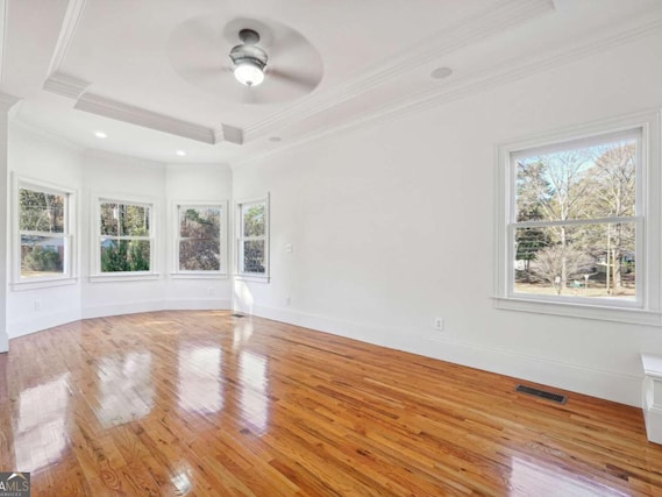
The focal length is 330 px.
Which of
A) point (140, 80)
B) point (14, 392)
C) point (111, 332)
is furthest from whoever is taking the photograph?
point (111, 332)

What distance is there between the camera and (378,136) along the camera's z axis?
4.10 m

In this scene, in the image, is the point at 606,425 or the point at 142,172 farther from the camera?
the point at 142,172

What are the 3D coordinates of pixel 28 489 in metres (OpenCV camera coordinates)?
(-1.45, 1.15, 1.58)

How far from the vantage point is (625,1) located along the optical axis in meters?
2.32

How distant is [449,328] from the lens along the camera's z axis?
11.4 feet

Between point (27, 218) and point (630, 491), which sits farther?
point (27, 218)

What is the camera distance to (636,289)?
8.46 ft

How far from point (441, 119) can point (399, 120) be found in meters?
0.52

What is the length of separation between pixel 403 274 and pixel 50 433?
3.25 meters

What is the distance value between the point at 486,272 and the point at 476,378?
982 millimetres

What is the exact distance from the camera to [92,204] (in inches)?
218

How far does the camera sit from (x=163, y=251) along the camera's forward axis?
20.9 ft

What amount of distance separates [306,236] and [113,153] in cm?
372

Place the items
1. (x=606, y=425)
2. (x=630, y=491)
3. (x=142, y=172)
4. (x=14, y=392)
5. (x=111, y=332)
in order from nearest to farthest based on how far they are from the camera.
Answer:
(x=630, y=491) → (x=606, y=425) → (x=14, y=392) → (x=111, y=332) → (x=142, y=172)

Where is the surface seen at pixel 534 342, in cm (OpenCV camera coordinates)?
(180, 83, 297)

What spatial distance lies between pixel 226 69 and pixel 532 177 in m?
3.15

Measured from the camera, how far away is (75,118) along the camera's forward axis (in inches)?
166

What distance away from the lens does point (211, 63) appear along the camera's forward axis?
3.27 m

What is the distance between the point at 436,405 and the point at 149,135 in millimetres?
4959

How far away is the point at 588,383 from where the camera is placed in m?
2.70

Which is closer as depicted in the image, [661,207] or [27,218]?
[661,207]

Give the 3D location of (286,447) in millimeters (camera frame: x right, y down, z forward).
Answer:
(-262, 1170, 1961)
